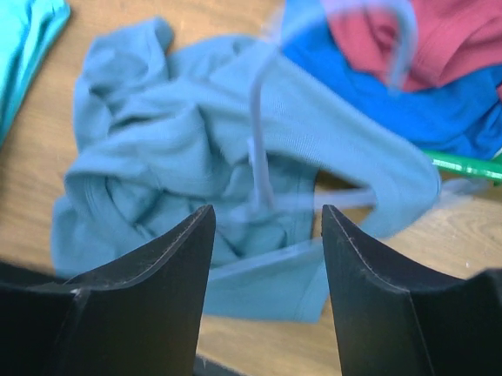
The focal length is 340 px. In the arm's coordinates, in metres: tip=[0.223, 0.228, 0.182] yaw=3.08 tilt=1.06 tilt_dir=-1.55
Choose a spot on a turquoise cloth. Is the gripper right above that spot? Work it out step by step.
Turquoise cloth: at (33, 10)
Where the gripper would land: (300, 223)
Error right in the image ≈ -0.281 m
Error up in the image ≈ 0.231 m
Image right, in the arm's axes = (cos(yaw), sin(yaw)) = (cos(3.08), sin(3.08)) = (-0.998, 0.062)
Image up, in the arm's axes = (-sin(yaw), cos(yaw)) = (-0.062, -0.998)
Move = error right * image right + error up * image up = -0.281 * (-0.998, 0.062) + 0.231 * (-0.062, -0.998) = (0.266, -0.248) m
Target = tip + move = (0.223, 0.228) + (0.266, -0.248) = (0.489, -0.020) m
Distance to move = sqrt(0.266^2 + (-0.248)^2) = 0.364 m
Lined up (within 0.02 m)? 0.364 >= 0.02, so no
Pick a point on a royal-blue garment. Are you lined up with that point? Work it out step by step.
Royal-blue garment: at (461, 118)
Where the gripper would land: (300, 223)
Error right in the image ≈ 0.134 m
Error up in the image ≈ 0.079 m
Image right, in the arm's axes = (cos(yaw), sin(yaw)) = (cos(3.08), sin(3.08)) = (-0.998, 0.062)
Image up, in the arm's axes = (-sin(yaw), cos(yaw)) = (-0.062, -0.998)
Move = error right * image right + error up * image up = 0.134 * (-0.998, 0.062) + 0.079 * (-0.062, -0.998) = (-0.139, -0.071) m
Target = tip + move = (0.223, 0.228) + (-0.139, -0.071) = (0.084, 0.157) m
Distance to move = sqrt((-0.139)^2 + (-0.071)^2) = 0.156 m
Lined up (within 0.02 m)? 0.156 >= 0.02, so no
